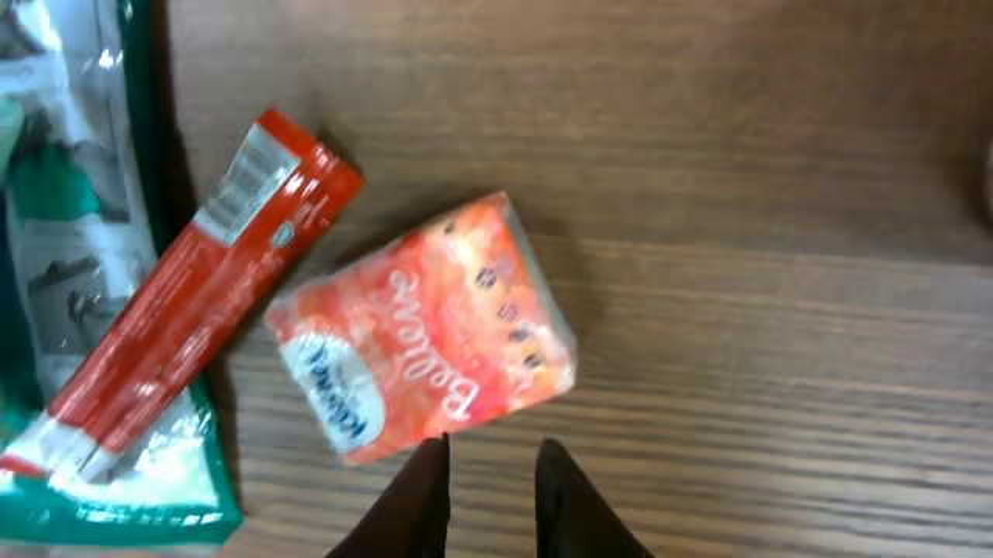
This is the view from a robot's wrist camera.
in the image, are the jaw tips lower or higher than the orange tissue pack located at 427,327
lower
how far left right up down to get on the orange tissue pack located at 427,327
left: 0.016 metres / up: 0.008 metres
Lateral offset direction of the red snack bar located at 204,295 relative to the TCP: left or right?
left
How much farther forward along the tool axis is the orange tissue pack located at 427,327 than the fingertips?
0.037 metres
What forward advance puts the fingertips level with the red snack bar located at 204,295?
0.061 metres
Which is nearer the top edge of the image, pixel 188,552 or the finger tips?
the finger tips
